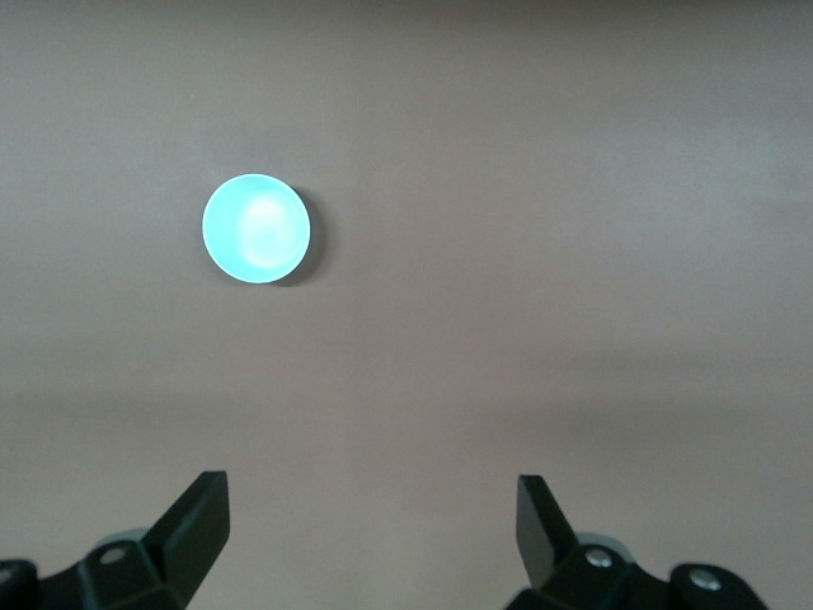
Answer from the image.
> Give your best guess for how wide the blue bowl is. Measure in inches.
4.8 inches
> What's the depth of the blue bowl in this frame? Measure in inches.
22.8 inches
